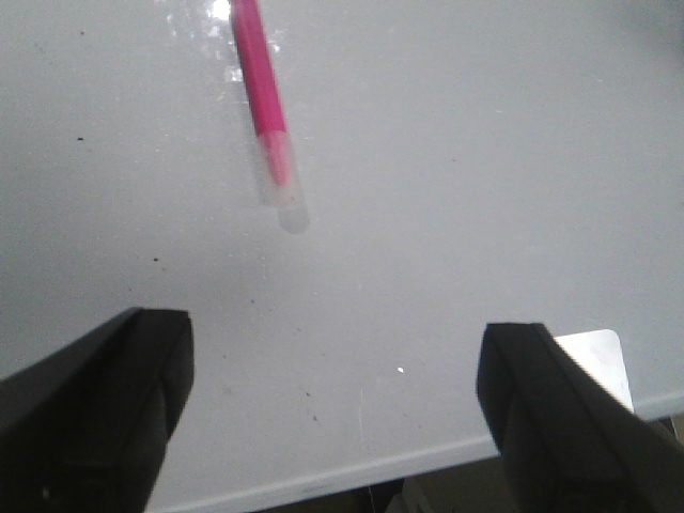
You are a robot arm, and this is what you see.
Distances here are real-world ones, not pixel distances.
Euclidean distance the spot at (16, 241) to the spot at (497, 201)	239 mm.
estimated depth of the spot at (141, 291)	258 mm.
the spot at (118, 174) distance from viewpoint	263 mm.
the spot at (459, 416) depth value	256 mm.
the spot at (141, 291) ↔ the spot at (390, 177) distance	135 mm.
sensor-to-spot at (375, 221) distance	264 mm.
